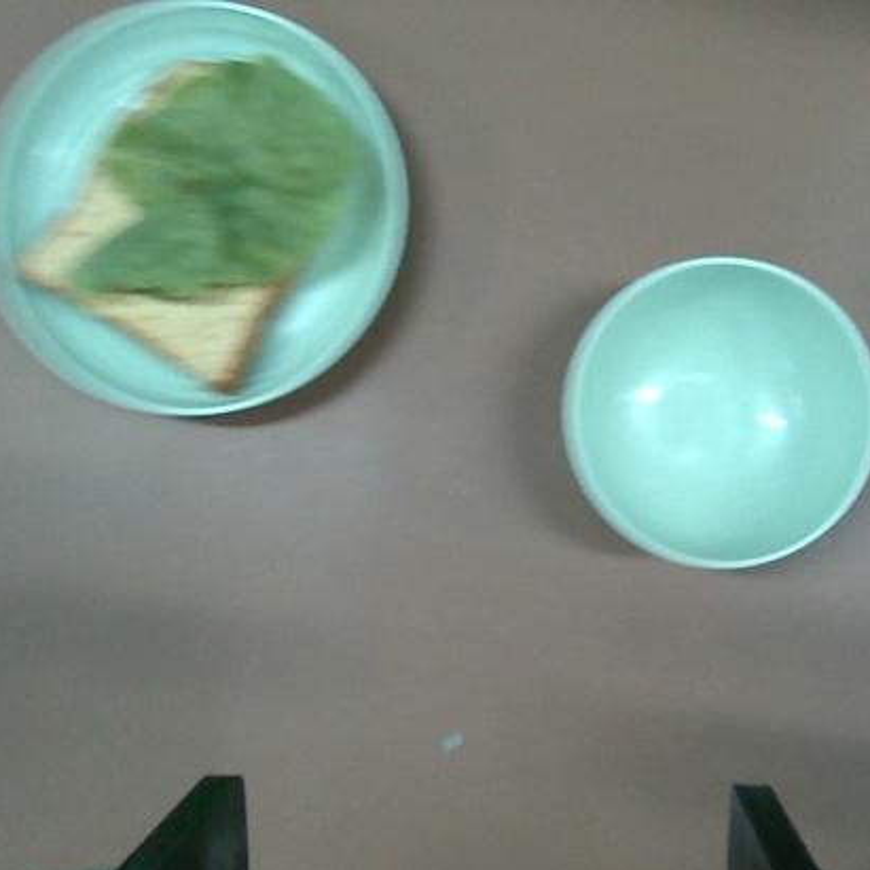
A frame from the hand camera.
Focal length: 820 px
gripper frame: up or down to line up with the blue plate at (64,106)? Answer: up
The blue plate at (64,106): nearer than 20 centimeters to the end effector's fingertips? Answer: nope
